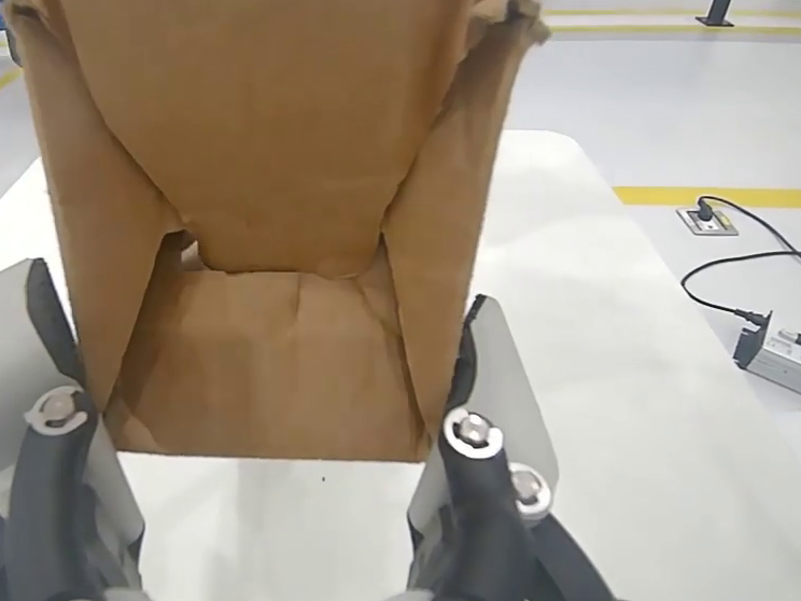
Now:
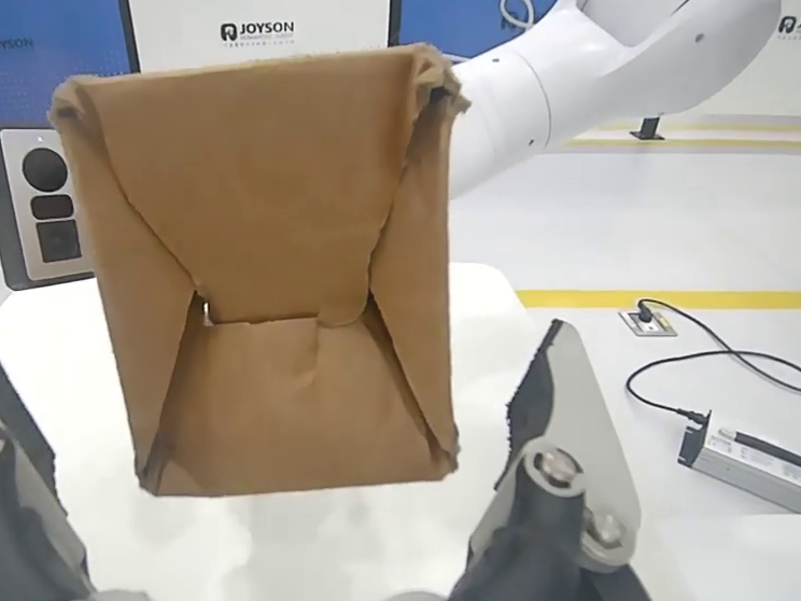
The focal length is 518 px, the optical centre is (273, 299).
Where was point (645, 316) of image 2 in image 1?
[705, 214]
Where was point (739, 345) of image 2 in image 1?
out of view
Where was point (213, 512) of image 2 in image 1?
hidden
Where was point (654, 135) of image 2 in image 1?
[722, 21]
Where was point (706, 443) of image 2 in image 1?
[765, 344]
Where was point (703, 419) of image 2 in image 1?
[762, 320]
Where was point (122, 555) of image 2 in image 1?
hidden
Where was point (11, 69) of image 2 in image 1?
out of view
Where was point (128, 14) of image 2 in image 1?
out of view
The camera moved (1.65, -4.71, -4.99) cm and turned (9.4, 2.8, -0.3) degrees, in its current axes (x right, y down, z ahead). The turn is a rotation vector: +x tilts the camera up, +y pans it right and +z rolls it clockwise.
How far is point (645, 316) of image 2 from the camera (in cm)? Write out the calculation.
Same point in image 1: (705, 214)
Lens distortion: too large to triangulate
Depth ≈ 148.8 cm
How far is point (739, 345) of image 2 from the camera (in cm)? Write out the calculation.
Same point in image 1: out of view, so can't triangulate
Depth ≈ 136.0 cm
